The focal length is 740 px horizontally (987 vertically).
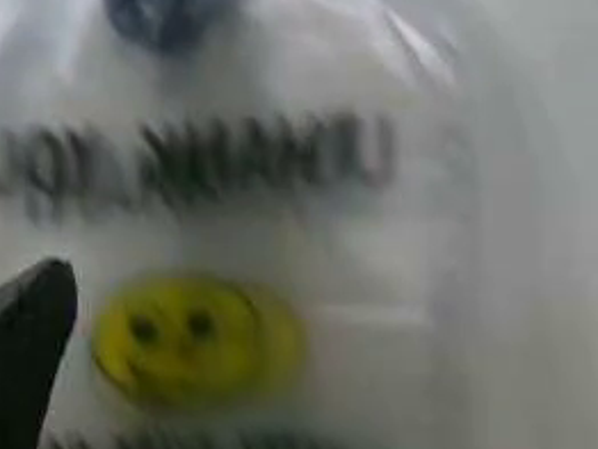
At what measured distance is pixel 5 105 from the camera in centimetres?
45.9

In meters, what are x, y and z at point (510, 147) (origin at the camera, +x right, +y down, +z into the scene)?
(0.126, -0.034, 0.443)

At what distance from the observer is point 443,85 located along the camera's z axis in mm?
410

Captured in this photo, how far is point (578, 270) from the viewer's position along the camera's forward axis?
0.445 meters

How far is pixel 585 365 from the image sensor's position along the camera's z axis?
0.453 m

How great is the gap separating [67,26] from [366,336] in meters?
0.227

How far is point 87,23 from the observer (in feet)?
1.469

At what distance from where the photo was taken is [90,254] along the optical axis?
461 millimetres

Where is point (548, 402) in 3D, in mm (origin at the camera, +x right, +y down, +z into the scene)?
(157, 84, 461)

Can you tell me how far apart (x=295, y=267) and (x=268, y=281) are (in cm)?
1.9

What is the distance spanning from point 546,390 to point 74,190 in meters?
0.309

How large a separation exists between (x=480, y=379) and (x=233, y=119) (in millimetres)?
197

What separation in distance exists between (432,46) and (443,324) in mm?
116

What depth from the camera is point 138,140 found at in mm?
450

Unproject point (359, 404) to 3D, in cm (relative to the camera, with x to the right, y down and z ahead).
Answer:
(3.6, 8.1, 44.2)

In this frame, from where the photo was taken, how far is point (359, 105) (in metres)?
0.418

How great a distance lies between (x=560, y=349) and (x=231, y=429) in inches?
8.21

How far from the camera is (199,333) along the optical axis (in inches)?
18.09
